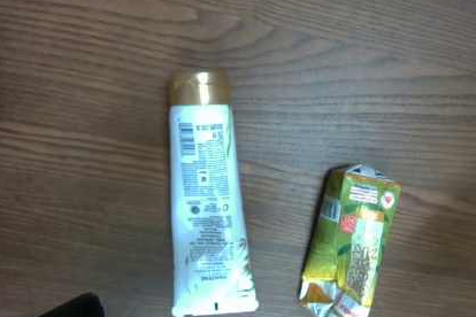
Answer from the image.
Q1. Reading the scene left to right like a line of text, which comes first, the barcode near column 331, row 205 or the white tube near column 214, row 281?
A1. the white tube

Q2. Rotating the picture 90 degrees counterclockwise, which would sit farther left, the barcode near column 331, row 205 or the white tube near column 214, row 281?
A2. the barcode

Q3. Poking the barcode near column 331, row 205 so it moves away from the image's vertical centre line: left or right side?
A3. left

